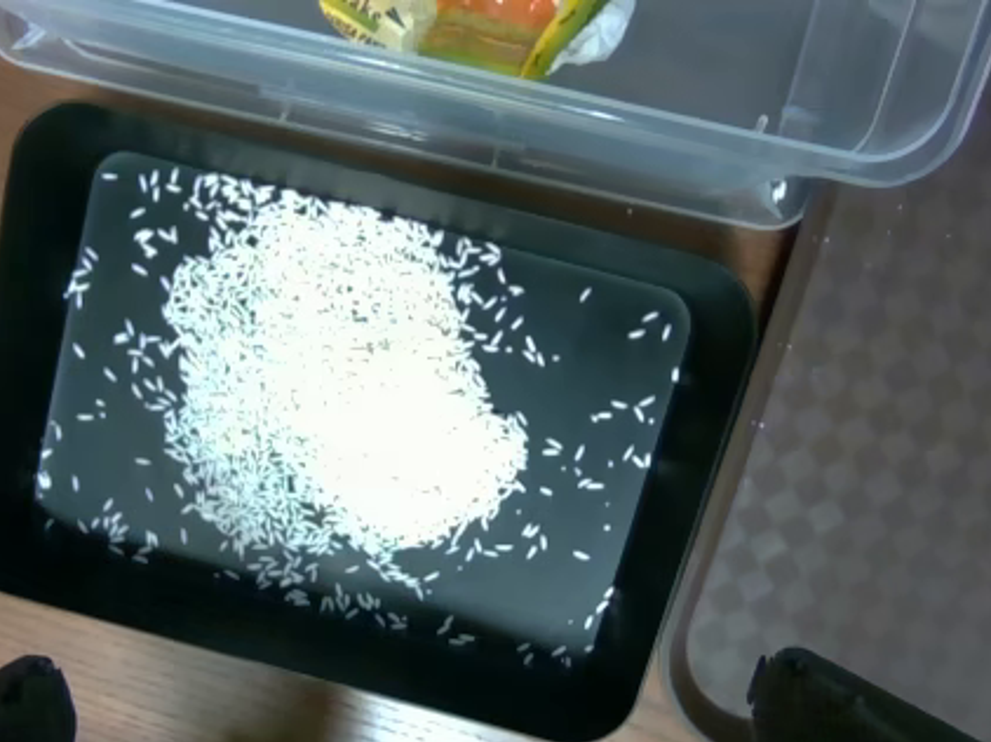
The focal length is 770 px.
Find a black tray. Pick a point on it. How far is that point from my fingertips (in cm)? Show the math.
Where the fingertips would meet: pixel (396, 693), depth: about 9.5 cm
Black tray: pixel (564, 700), depth: about 31.2 cm
Forward = object depth - fingertip depth = 31.2 - 9.5 = 21.7 cm
Right of the fingertips: about 6.7 cm
Down from the fingertips: about 8.0 cm
Total distance = sqrt(forward^2 + right^2 + down^2) = sqrt(21.7^2 + 6.7^2 + 8.0^2) = 24.1 cm
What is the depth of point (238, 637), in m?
0.313
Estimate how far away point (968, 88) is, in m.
0.188
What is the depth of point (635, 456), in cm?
30.8
